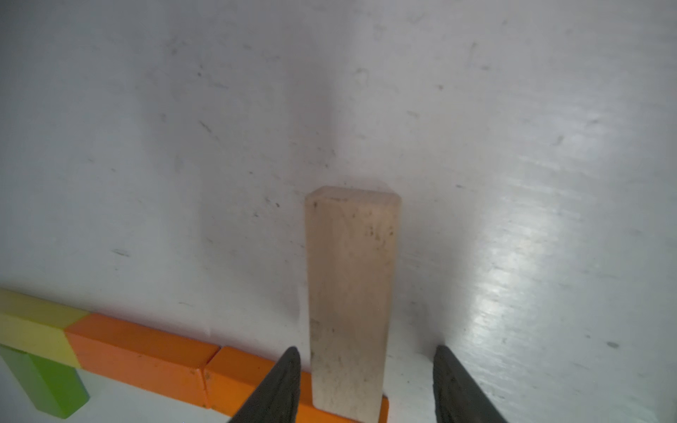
deeper object, pixel (210, 319) vs pixel (367, 43): pixel (210, 319)
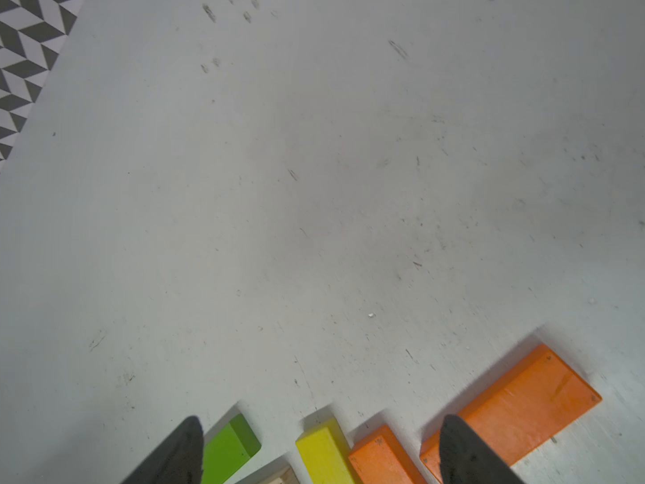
deeper object, pixel (159, 194) vs pixel (644, 426): pixel (159, 194)
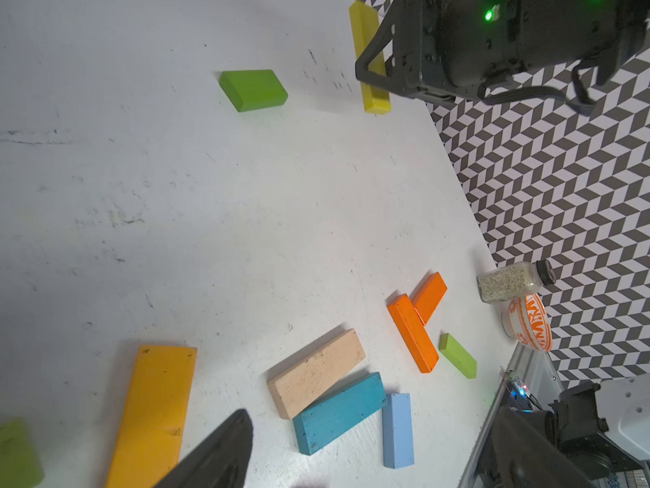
deeper object, pixel (51, 396) vs pixel (316, 310): pixel (316, 310)
